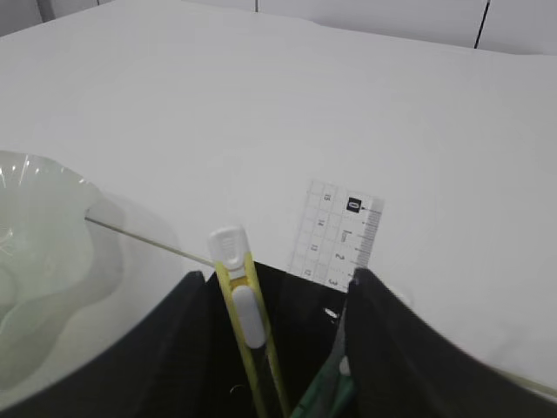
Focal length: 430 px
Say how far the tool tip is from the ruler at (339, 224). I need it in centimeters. 4.4
